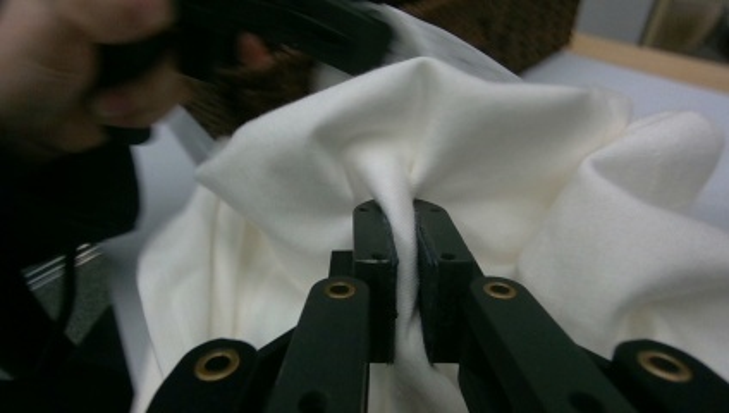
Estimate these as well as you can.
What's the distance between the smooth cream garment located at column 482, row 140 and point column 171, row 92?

about 5.7 inches

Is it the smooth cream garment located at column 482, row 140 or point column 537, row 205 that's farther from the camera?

point column 537, row 205

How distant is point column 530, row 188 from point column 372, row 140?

about 2.8 inches

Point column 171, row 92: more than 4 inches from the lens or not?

yes

